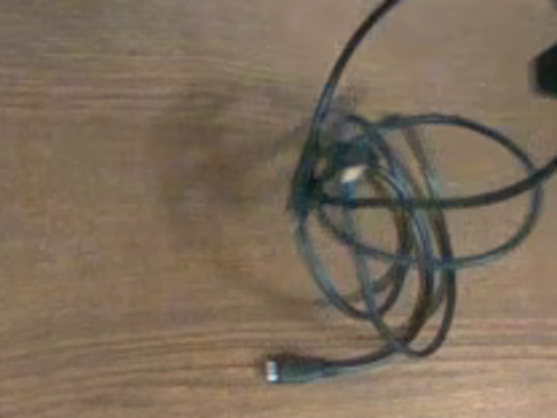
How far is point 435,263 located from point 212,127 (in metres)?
0.165

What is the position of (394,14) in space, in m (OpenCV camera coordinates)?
(0.082, -0.134, 0.630)

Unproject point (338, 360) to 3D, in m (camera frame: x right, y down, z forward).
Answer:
(0.036, 0.091, 0.517)

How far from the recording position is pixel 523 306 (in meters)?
0.582

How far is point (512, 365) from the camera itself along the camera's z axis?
562 mm

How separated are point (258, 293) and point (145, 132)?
0.382 ft

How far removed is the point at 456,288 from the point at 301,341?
0.119 metres

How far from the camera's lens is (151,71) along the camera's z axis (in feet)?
1.777

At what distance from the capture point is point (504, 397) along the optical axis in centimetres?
55.1

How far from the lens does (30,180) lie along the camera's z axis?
488 millimetres

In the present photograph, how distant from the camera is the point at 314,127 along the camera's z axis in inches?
22.02

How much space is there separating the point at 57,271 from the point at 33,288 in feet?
0.053

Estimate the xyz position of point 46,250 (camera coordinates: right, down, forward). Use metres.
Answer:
(-0.127, 0.023, 0.476)

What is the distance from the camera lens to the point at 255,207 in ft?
1.751

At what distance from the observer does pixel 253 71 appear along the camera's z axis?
1.865ft

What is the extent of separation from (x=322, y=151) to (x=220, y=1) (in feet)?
0.390

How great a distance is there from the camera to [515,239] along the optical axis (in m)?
0.597

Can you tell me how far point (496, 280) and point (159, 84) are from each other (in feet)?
0.833
